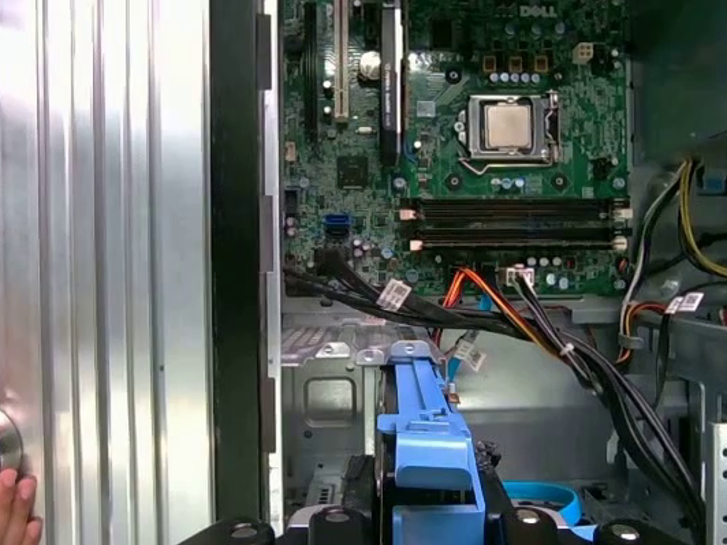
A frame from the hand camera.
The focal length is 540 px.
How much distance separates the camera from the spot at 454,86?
about 37.7 cm
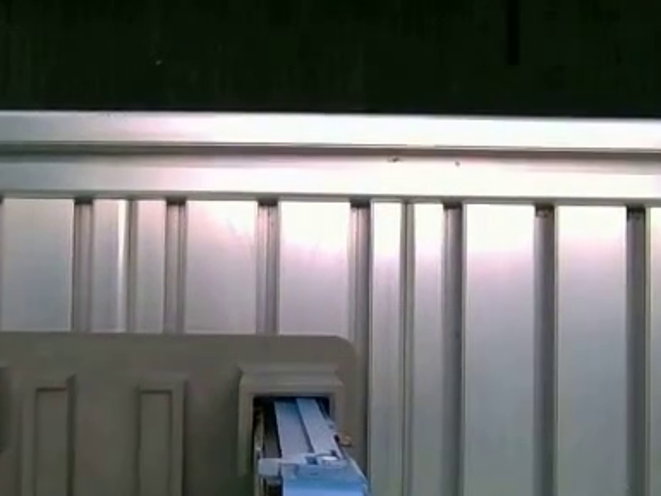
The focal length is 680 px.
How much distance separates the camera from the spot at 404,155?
about 29.8 cm
